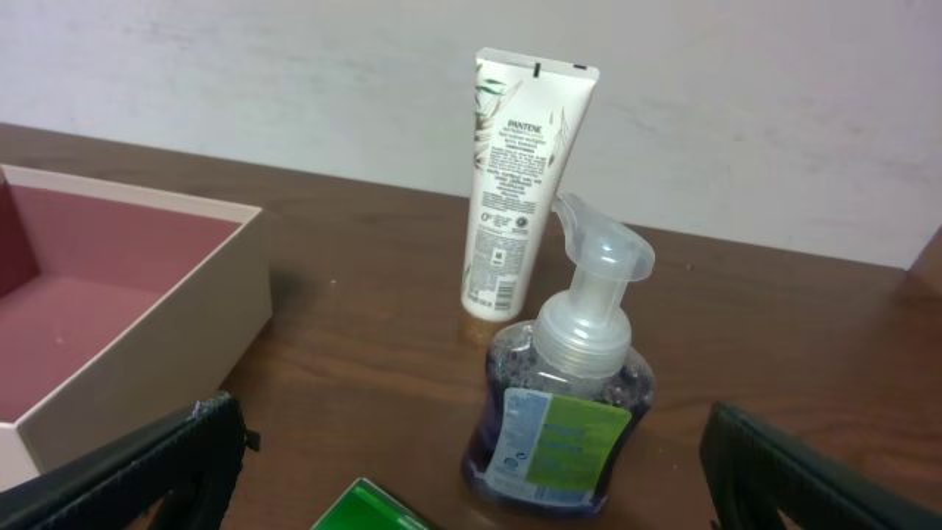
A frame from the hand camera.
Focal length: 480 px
Prompt: Am I closer to the bottle at (x=570, y=377) or to the white tube at (x=532, y=89)?
Response: Closer one's the bottle.

Prompt: What is the depth gap between the gripper fingertips and the small green box at (x=364, y=508), along the approach direction only?
Response: That'd be 8.3 centimetres.

Prompt: gripper has to go right for the small green box at (x=364, y=508)?
Response: no

